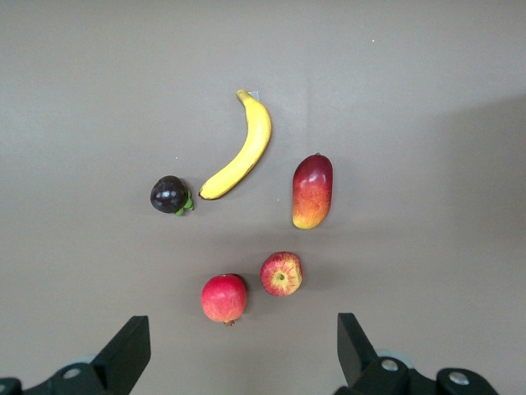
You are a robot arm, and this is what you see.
The banana near [233, 173] has a depth from the camera of 0.513 m.
To grasp the apple near [282, 271], the gripper must open about 0.067 m.
The distance separating the apple near [282, 271] and the dark purple fruit near [170, 197] is roughly 0.213 m.
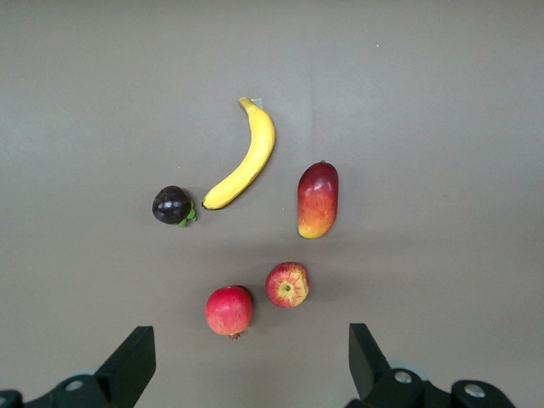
The banana near [236, 182] has a depth from the camera of 0.518 m.
The distance separating the dark purple fruit near [172, 203] and the small all-red round fruit near [229, 308] is roughly 0.187 m.
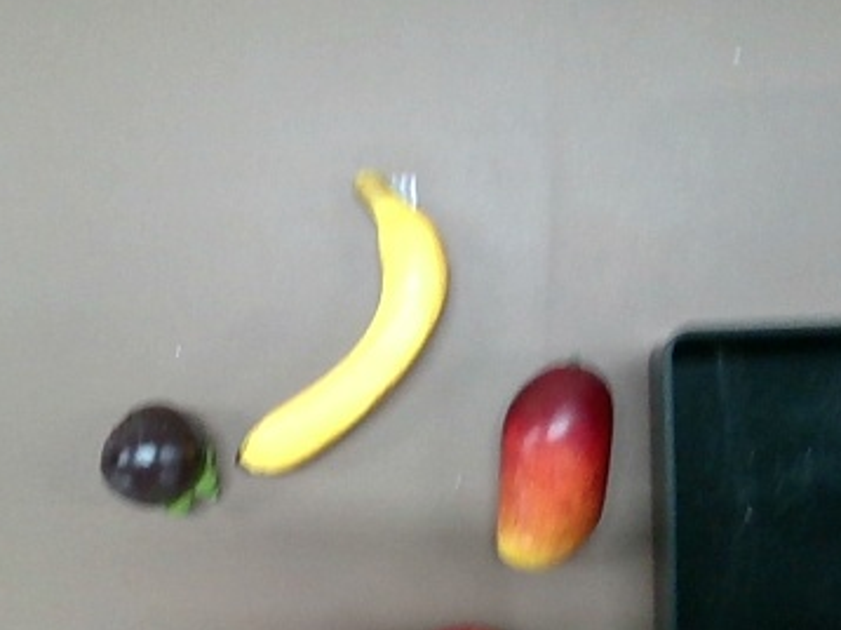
The banana near [301, 426] has a depth from the camera of 0.529 m.
The distance separating the banana near [301, 426] and the dark purple fruit near [160, 454] is roughly 0.082 m.
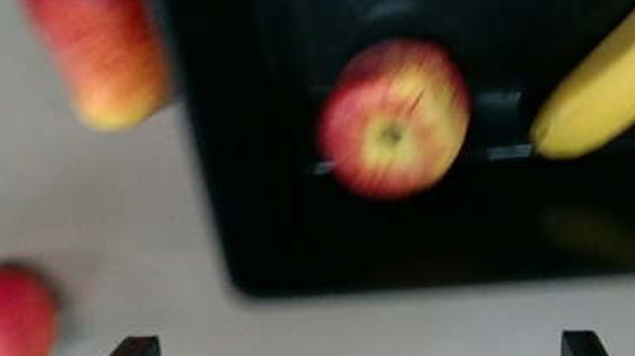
The apple near [393, 121] has a depth from the camera of 0.303 m.
